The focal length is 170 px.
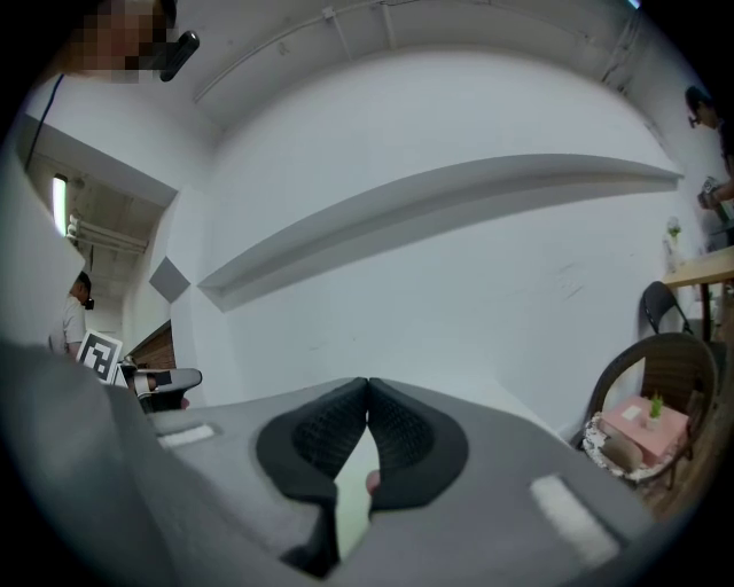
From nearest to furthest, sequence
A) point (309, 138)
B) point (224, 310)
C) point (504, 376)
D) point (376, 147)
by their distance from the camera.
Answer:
point (504, 376), point (376, 147), point (309, 138), point (224, 310)

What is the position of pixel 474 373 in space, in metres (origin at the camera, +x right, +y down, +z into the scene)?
(0.376, 0.288, 0.522)

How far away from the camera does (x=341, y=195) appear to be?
1.815 feet

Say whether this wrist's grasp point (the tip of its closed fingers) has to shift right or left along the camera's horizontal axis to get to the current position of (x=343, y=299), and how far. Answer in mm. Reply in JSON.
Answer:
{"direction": "left", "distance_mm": 90}

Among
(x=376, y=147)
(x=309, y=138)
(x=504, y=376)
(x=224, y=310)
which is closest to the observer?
(x=504, y=376)

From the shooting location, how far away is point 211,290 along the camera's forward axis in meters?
0.812

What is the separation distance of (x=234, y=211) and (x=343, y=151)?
61.8cm

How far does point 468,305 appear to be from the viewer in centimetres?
56.1

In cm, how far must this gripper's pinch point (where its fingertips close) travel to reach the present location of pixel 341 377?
61.1

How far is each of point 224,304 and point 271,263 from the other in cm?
44.7

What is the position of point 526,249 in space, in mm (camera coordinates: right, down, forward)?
(620, -166, 523)

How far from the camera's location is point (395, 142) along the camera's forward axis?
0.532m

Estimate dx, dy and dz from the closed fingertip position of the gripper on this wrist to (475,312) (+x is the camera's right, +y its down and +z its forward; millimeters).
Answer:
(387, 20, 446)

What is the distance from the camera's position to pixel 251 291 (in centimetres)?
82.1

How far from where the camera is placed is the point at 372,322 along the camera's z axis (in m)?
0.640

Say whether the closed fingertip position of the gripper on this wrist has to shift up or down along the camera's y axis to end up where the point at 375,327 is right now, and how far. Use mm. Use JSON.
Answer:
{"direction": "down", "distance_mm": 79}

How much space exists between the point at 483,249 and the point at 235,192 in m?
1.244

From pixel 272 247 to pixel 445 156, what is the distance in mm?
772

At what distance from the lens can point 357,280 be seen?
2.229ft

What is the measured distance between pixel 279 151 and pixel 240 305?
2.799 ft

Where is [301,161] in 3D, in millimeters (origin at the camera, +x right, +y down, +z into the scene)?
(-298, -584, 635)

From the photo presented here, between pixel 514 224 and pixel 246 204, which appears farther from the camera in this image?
pixel 246 204

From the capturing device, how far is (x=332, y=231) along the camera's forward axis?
0.722 metres

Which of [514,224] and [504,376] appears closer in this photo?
[504,376]

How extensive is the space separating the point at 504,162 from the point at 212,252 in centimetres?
138.3

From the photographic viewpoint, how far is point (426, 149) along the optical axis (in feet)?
1.634

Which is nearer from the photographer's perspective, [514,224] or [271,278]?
[514,224]
